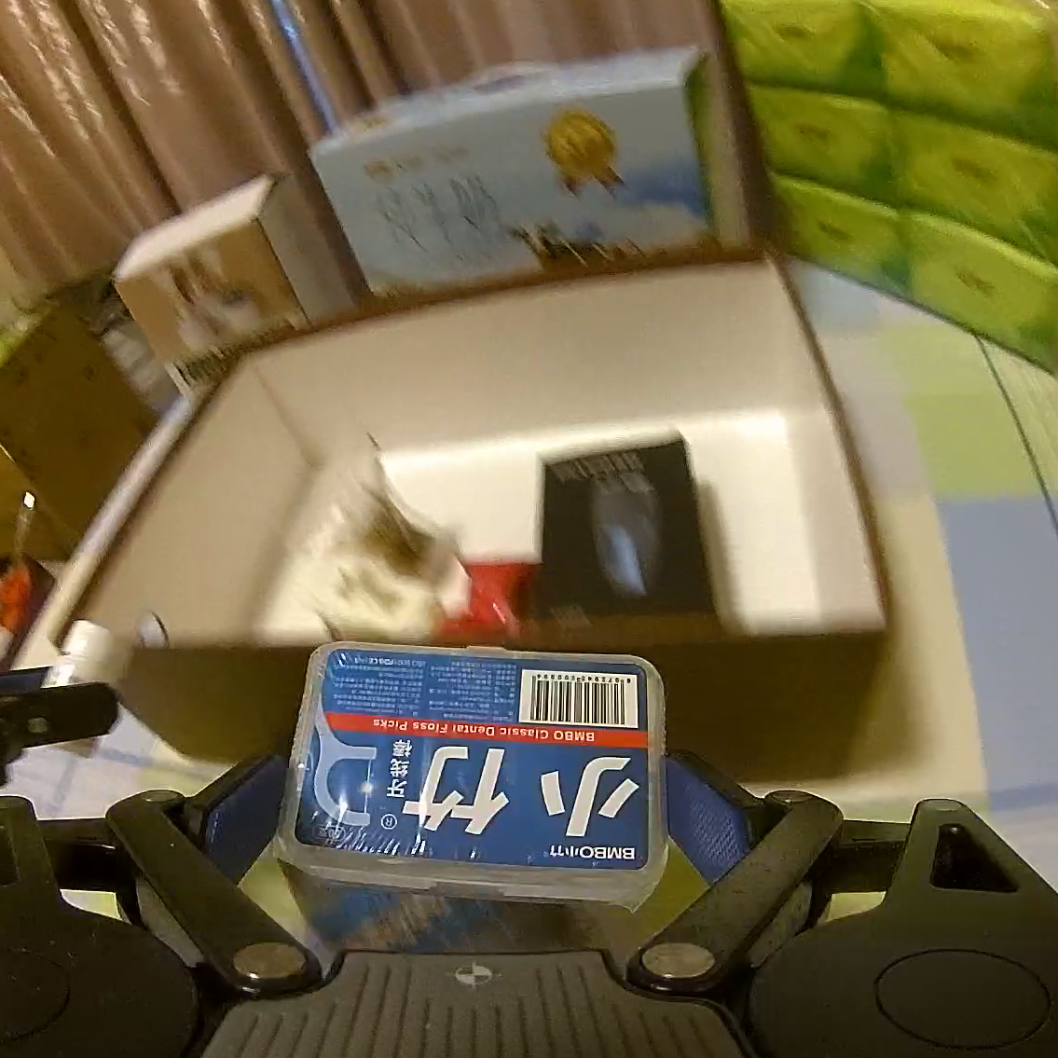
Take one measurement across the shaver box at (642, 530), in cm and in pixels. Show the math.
Actual size ~ 7.4 cm
Edge pixels: (542, 539), (700, 526)
Size in the image = sqrt((700 - 542)**2 + (539 - 526)**2) = 159 px
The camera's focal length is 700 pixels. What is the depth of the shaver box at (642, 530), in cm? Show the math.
Depth = focal length * actual size / size in the image = 700 * 7.4 / 159 = 32.6 cm
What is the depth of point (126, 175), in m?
1.193
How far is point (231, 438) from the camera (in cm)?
41.8
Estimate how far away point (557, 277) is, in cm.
35.5
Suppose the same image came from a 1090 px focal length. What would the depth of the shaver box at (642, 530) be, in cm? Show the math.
Depth = focal length * actual size / size in the image = 1090 * 7.4 / 159 = 50.7 cm
